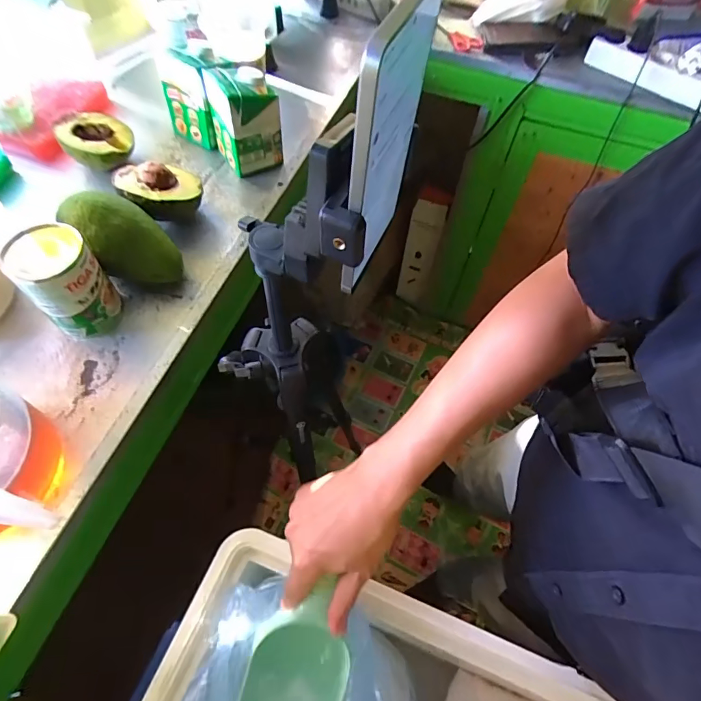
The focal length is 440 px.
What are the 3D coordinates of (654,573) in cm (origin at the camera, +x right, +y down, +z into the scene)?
(18.8, 13.8, 27.4)

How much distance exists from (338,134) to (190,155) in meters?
0.486

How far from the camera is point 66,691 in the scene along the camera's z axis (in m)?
1.007

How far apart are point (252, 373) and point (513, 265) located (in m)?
0.872

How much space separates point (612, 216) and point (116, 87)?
79.2 cm

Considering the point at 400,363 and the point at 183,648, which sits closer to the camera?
the point at 183,648

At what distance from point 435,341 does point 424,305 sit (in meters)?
0.121

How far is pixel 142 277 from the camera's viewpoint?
1.665ft

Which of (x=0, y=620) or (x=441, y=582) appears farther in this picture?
(x=441, y=582)

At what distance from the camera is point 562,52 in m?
0.788

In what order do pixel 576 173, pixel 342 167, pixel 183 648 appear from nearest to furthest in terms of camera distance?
pixel 342 167, pixel 183 648, pixel 576 173

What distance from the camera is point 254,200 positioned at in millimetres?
589

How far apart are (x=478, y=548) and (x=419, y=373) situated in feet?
1.732

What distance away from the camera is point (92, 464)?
0.431 meters

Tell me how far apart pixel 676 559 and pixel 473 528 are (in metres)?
1.097

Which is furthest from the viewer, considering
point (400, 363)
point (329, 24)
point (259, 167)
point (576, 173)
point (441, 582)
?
point (400, 363)

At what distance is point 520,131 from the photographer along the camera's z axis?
870 millimetres

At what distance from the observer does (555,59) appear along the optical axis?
78.3 centimetres

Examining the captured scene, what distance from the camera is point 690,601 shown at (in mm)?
245

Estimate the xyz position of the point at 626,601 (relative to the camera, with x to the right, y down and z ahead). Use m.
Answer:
(0.182, 0.166, 0.293)

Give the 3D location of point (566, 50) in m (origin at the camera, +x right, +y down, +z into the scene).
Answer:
(0.380, -0.529, 0.781)

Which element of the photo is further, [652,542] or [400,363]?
[400,363]

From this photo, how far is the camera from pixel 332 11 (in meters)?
0.824
